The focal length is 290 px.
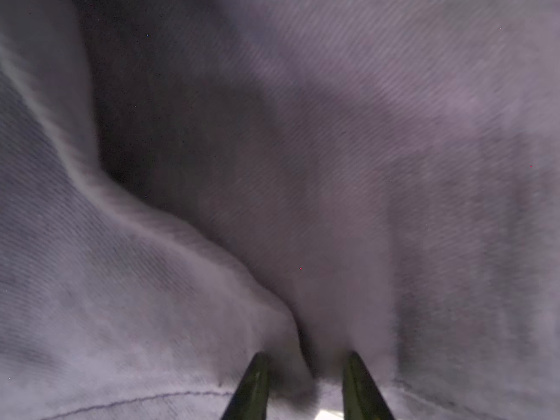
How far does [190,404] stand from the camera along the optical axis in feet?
0.351

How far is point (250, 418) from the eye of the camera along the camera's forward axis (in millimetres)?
70

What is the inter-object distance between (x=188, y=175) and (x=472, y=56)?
8.3 cm

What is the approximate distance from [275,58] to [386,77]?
0.030 m

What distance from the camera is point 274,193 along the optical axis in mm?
87

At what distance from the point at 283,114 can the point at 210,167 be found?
0.027 meters

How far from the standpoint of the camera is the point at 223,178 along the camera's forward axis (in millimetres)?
89

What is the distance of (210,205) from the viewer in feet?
0.296

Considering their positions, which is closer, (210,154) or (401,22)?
(401,22)

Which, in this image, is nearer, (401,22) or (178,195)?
(401,22)

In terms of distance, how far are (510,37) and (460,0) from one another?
15 millimetres

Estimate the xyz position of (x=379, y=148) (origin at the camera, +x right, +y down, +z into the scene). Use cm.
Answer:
(2.9, -1.7, 8.1)

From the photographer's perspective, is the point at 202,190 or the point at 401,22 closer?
the point at 401,22

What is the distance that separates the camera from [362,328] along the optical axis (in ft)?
0.307

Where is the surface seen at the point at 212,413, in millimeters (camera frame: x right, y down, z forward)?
(-23, 68, 107)

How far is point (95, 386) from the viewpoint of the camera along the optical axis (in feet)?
0.347

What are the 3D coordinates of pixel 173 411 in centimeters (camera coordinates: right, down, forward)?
(-3.7, 6.7, 10.8)

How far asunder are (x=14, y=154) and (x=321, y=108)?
0.085 metres

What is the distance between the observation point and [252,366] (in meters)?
0.087

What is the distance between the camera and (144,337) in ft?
0.319

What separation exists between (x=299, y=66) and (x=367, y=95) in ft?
0.064
